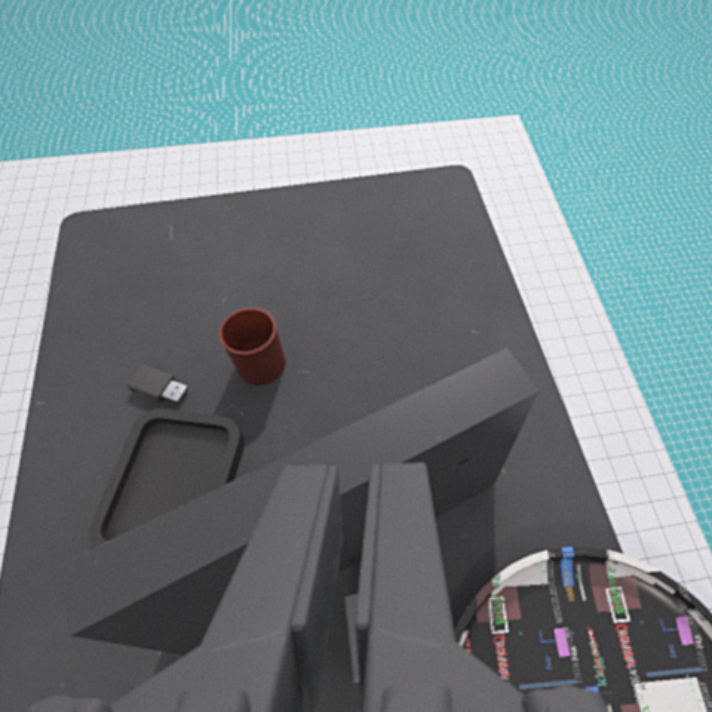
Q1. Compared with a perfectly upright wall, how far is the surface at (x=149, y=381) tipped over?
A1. 90 deg

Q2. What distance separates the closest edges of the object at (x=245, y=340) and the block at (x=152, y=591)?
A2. 4.3 inches

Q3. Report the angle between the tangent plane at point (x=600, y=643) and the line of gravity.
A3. 90 deg

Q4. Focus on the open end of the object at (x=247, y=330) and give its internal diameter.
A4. 1.3 inches

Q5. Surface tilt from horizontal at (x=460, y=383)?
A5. 0 deg

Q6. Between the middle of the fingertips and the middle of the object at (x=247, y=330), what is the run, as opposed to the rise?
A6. 7.4 inches

